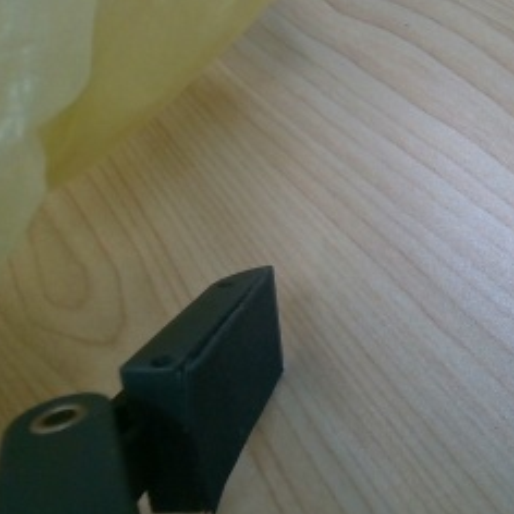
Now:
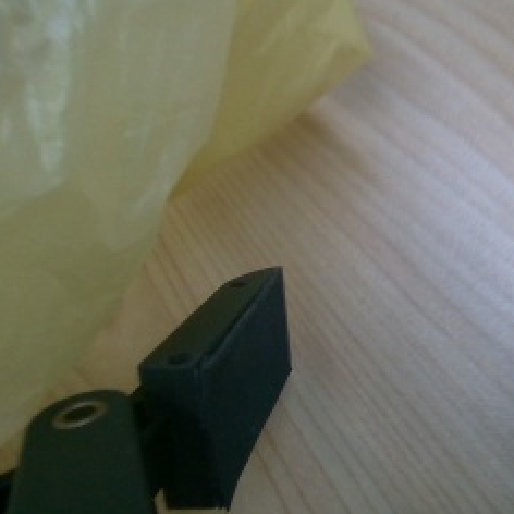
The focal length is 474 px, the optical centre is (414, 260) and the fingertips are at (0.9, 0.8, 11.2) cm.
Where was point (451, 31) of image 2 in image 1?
[463, 38]
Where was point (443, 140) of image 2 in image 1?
[457, 147]
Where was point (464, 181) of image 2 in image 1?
[481, 189]
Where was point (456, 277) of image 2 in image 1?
[472, 286]
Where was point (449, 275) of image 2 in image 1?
[465, 284]
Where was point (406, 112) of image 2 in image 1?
[418, 119]
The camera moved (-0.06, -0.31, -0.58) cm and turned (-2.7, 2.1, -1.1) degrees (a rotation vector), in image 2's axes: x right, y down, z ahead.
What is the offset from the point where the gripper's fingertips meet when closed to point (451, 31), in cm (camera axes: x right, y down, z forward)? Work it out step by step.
In image 1: (463, 38)
Lens distortion: small
Without the rotation = (463, 38) rotated by (2.7, -2.1, 1.1) degrees = (451, 12)
Parallax in y = 12 - 31 = -19 px
Pixels from centre = 12 - 260 = -248 px
Depth = (focal length × move down - pixels from centre × move ahead) / parallax = (474 × (-0.31) - (-248) × (-0.58)) / (-19) = (-146.94 - 143.84) / (-19) = -290.78 / (-19) = 15.3 cm
Right of the camera = (x - centre x) × depth / focal length = (451 - 414) × 15.3 / 474 = 1.2 cm
Down from the camera = (y - centre y) × depth / focal length = (31 - 260) × 15.3 / 474 = -7.4 cm
From the fingertips = (right, down, depth) - fingertips = (1.2, -7.4, 15.3) - (0.9, 0.8, 11.2) = (0.3, -8.2, 4.1) cm
Between the fingers? no
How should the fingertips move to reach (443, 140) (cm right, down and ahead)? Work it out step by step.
In image 1: (457, 147)
Lens distortion: small
Without the rotation = (457, 147) rotated by (2.7, -2.1, 1.1) degrees = (442, 124)
Parallax in y = 124 - 140 = -16 px
Pixels from centre = 124 - 260 = -136 px
Depth = (focal length × move down - pixels from centre × move ahead) / parallax = (474 × (-0.31) - (-136) × (-0.58)) / (-16) = (-146.94 - 78.88) / (-16) = -225.82 / (-16) = 14.1 cm
Right of the camera = (x - centre x) × depth / focal length = (443 - 414) × 14.1 / 474 = 0.9 cm
Down from the camera = (y - centre y) × depth / focal length = (140 - 260) × 14.1 / 474 = -3.6 cm
From the fingertips = (right, down, depth) - fingertips = (0.9, -3.6, 14.1) - (0.9, 0.8, 11.2) = (0.0, -4.4, 2.9) cm
Between the fingers? no
